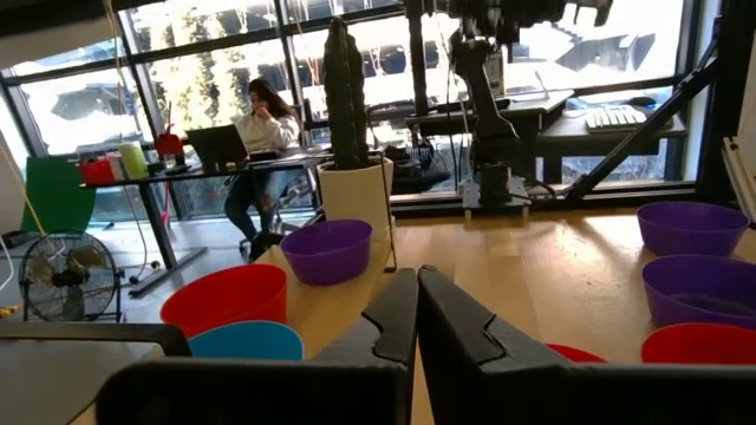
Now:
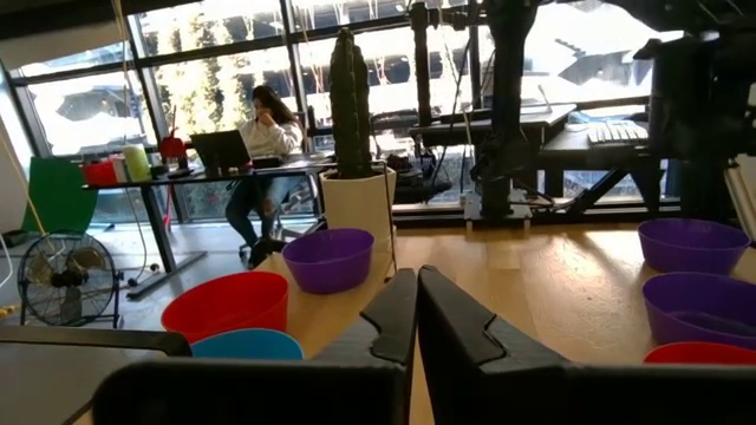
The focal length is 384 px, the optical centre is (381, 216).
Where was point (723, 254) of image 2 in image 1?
[722, 236]
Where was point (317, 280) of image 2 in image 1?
[316, 271]
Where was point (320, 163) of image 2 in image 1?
[317, 155]
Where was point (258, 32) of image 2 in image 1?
[251, 25]
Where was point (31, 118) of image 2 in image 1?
[25, 118]
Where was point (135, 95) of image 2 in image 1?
[129, 92]
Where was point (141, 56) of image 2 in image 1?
[134, 52]
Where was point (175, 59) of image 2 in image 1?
[168, 55]
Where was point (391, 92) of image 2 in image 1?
[387, 83]
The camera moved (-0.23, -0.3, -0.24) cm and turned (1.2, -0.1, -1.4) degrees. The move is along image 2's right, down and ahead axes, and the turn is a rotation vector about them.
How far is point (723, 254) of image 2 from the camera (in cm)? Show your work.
Match in image 1: (722, 236)
Lens distortion: small
With the camera's turn undone = (722, 236) rotated by (-1.2, 0.1, 1.4) degrees = (723, 252)
Shift in y = 252 - 254 = -2 px, too small to triangulate
Depth by eye: about 46.8 cm
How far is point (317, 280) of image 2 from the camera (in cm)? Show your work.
Match in image 1: (316, 271)
Lens distortion: small
With the camera's turn undone = (316, 271) rotated by (-1.2, 0.1, 1.4) degrees = (315, 278)
Shift in x = 315 - 317 = -2 px, too small to triangulate
Depth by eye: about 48.5 cm
